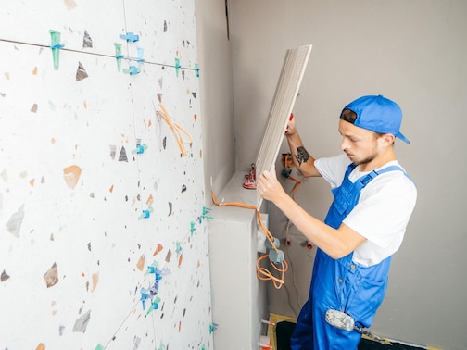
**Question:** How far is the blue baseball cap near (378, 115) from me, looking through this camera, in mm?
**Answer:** About 1373 millimeters.

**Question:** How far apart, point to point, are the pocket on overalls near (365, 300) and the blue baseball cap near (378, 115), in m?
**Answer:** About 0.760 meters.

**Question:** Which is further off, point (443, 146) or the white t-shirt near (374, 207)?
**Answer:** Point (443, 146).

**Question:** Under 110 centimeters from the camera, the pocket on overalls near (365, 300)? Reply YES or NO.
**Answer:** NO.

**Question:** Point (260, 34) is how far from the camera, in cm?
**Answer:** About 205.8 centimeters.

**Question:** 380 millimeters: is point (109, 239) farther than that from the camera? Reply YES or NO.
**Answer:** YES.

